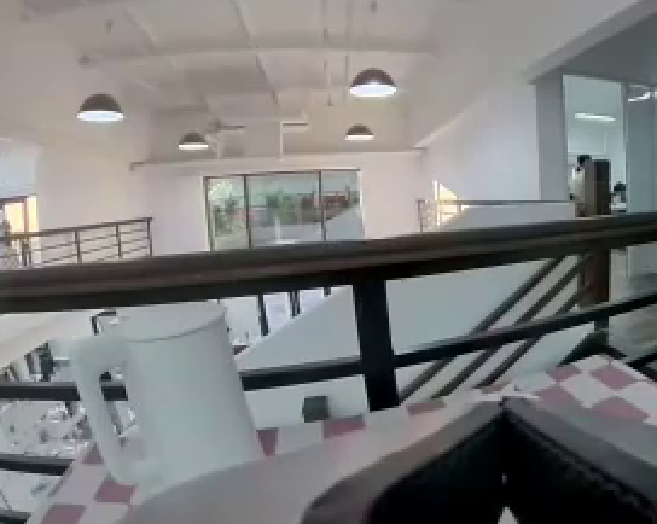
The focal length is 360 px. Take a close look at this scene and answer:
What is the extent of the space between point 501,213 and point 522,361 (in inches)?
40.47

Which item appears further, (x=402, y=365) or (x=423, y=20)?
(x=423, y=20)

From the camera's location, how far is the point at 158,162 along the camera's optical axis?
6.277 metres

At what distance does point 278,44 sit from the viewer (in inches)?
197.39

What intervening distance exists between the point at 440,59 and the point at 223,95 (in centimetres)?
362.7

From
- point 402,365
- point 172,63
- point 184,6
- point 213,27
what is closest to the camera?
point 402,365

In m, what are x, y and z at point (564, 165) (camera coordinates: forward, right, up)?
(2.866, 2.167, 0.920)

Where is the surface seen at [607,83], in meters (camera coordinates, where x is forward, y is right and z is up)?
(2.961, 2.991, 2.070)

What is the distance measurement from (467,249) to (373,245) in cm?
17.5

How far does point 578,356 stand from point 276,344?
199.4 cm

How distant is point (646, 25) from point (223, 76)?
603.9 cm

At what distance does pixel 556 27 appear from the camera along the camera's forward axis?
1.959 meters

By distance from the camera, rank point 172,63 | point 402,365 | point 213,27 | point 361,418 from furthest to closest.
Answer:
point 172,63
point 213,27
point 402,365
point 361,418

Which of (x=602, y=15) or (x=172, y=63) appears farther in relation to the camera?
(x=172, y=63)

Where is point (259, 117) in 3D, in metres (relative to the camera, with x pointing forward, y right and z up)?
(6.110, -1.235, 2.323)

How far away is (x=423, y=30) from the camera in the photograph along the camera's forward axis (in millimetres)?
4480

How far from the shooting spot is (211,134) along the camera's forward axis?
6.183 meters

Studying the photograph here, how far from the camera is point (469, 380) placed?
220.9cm

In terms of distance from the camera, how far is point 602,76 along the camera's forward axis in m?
2.664

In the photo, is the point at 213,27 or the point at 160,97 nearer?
the point at 213,27

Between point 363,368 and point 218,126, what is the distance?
245.82 inches

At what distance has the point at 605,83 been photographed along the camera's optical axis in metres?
2.975

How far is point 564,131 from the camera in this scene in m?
2.818
